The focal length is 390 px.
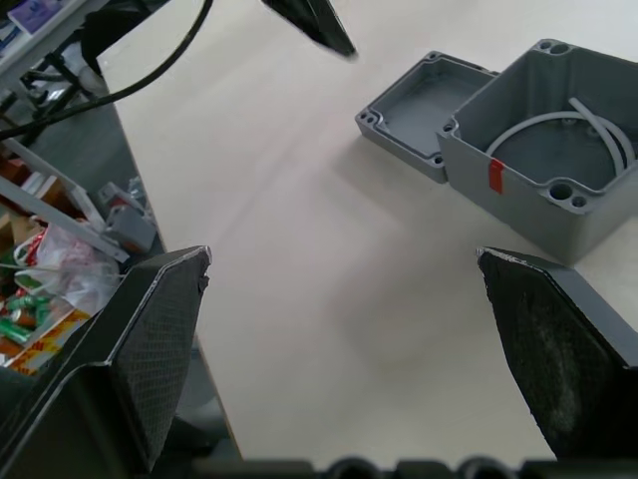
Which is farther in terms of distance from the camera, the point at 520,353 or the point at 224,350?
the point at 224,350

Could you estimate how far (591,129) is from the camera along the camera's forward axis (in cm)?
19.1

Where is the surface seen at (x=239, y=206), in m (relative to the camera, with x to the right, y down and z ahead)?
(-0.056, -0.021, 0.275)

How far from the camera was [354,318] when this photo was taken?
0.623ft

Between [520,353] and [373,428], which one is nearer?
[520,353]

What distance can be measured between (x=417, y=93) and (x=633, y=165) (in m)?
0.15

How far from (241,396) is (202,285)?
11.8 centimetres

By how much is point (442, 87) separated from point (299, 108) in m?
0.11

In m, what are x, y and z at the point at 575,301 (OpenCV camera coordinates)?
(0.044, 0.011, 0.067)

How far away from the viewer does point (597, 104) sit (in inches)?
7.40

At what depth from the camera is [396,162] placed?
23.6 cm

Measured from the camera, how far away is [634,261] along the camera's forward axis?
0.16 metres

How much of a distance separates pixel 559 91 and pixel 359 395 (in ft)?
0.59

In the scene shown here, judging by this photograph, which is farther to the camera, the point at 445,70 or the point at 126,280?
the point at 445,70

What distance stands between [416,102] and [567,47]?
3.64 inches

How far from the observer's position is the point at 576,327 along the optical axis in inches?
2.56

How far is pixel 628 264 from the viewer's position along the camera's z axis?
162 mm

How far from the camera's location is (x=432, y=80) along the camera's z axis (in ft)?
0.86

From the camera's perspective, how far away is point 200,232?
274mm

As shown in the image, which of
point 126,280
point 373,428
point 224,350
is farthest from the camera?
point 224,350

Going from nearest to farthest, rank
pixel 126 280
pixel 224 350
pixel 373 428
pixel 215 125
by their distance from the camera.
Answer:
1. pixel 126 280
2. pixel 373 428
3. pixel 224 350
4. pixel 215 125

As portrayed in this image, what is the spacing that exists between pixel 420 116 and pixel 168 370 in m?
0.22

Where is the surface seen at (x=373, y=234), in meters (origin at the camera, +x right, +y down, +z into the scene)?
(0.029, -0.001, 0.214)
